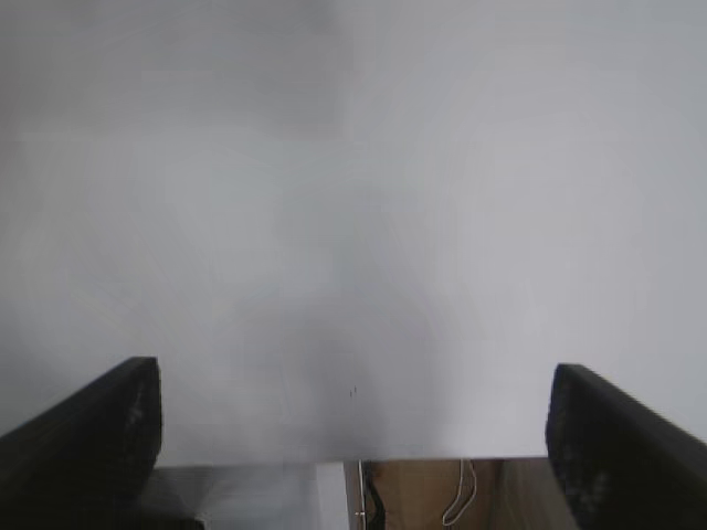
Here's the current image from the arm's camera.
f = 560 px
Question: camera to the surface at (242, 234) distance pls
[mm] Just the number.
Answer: 272

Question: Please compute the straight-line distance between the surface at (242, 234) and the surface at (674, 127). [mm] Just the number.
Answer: 201

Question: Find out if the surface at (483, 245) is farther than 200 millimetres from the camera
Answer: Yes

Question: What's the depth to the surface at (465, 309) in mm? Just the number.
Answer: 285

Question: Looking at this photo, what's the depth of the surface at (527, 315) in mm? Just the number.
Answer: 286

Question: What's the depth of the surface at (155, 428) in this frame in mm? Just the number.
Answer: 116

